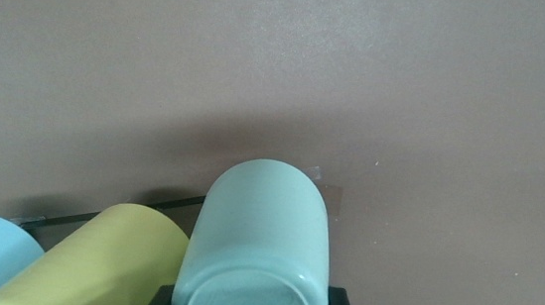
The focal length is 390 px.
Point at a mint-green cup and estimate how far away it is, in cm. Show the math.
Location: (250, 298)
Edges: (183, 263), (328, 281)
Span in the image = sqrt((328 - 183)**2 + (281 - 263)**2) = 146 px
Physical span ~ 5.3 cm
Depth = focal length * physical span / span in the image = 390 * 5.3 / 146 = 14.2 cm
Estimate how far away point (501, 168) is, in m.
0.288
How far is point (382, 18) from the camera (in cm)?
26.2
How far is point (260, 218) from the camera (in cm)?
15.0
